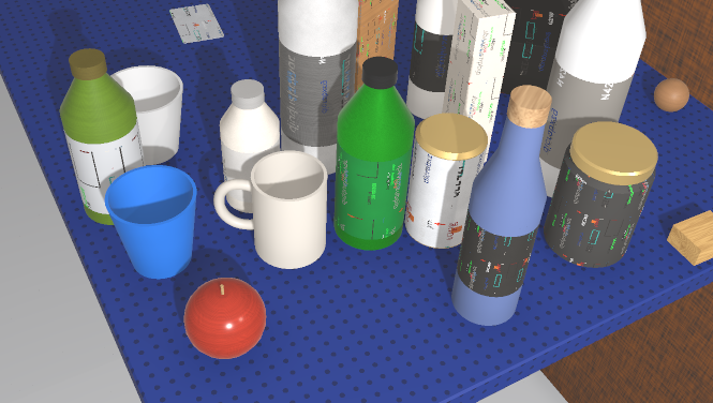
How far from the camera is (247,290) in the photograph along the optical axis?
67.0cm

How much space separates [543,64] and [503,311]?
1.166ft

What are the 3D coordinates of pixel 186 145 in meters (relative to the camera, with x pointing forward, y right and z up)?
(0.889, -0.187, 0.062)

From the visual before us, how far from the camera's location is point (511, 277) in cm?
68.4

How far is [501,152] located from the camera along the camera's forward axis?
61.9 centimetres

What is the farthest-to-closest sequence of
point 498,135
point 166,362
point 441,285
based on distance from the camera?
point 498,135 → point 441,285 → point 166,362

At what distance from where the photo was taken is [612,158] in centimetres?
71.2

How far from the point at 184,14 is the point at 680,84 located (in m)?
0.635

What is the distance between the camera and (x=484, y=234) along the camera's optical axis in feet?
2.150

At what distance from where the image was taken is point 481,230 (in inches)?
25.79

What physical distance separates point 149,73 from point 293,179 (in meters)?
0.215

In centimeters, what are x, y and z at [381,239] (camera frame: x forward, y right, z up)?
(78.0, 2.4, -3.7)

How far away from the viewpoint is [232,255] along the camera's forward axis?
77.5 cm

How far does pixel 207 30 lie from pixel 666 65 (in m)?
0.688

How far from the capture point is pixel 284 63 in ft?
2.569

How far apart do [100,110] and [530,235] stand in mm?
385

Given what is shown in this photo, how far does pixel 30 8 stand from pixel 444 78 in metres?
0.573

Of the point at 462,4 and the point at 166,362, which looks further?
the point at 462,4

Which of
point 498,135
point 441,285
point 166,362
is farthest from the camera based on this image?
point 498,135

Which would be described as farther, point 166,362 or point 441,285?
point 441,285

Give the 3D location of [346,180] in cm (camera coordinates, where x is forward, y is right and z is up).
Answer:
(73.8, -0.9, 1.9)

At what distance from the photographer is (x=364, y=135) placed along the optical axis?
0.696m
